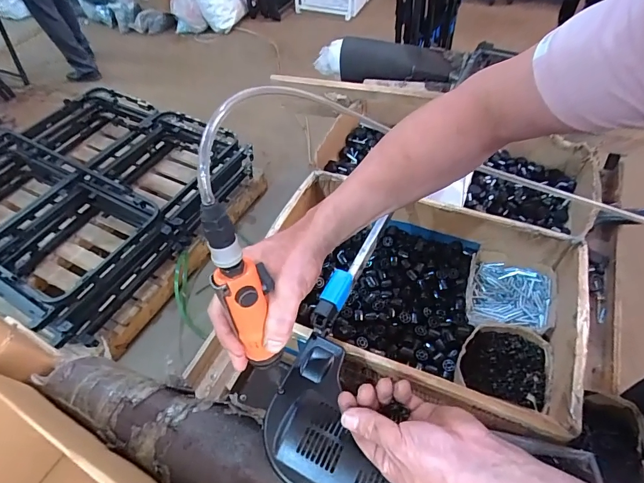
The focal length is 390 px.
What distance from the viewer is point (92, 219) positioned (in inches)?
70.32

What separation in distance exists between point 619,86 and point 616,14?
50mm

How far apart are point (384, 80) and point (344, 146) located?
24.1cm

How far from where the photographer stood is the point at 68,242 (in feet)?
5.622

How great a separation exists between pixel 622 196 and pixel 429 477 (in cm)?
92.8

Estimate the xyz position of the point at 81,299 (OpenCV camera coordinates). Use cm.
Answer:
(-86.3, 20.9, 140.3)

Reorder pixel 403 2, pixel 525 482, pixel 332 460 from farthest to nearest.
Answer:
pixel 403 2 → pixel 332 460 → pixel 525 482

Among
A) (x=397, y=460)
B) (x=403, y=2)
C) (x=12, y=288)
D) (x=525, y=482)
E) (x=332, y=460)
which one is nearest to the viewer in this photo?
(x=525, y=482)

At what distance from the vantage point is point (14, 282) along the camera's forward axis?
1.332 metres

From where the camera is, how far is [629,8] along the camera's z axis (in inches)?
10.87

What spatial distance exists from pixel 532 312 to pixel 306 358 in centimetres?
45.3

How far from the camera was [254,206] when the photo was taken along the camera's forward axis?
1881mm

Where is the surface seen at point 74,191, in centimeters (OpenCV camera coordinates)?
(-104.9, -21.3, 165.4)

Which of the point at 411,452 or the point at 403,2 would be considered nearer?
the point at 411,452

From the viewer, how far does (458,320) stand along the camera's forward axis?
2.270 ft

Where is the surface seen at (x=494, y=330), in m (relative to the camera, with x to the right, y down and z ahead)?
(0.301, 0.157, 0.684)

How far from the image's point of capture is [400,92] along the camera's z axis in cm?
96.7

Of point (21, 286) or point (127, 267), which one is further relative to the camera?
point (127, 267)

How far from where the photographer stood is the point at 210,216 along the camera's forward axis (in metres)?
0.294

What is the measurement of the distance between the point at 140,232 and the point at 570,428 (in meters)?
1.408

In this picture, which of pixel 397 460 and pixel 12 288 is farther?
pixel 12 288

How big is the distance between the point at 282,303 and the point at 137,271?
1355mm

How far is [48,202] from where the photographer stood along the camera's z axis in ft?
5.524
